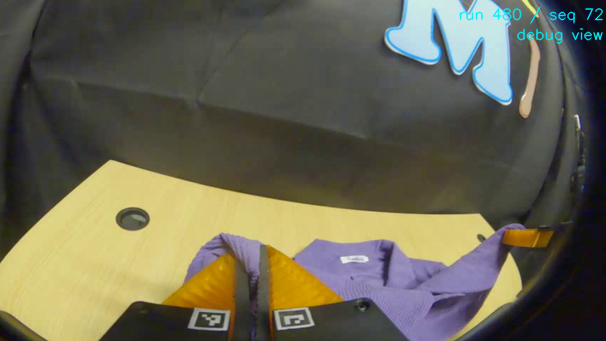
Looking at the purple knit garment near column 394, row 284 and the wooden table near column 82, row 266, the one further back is the purple knit garment.
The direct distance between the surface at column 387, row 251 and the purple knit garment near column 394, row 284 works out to 3.3in.
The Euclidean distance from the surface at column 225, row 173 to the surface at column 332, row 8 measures 16.3in.
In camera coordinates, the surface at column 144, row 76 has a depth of 12.4in.
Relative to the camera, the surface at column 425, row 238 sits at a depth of 19.1in.
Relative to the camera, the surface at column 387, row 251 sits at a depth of 15.7in.
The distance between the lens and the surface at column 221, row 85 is 13.6in.
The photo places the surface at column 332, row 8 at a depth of 11.4in.
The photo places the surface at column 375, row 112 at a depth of 15.5in.
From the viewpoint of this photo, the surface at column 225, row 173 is 17.2in away.
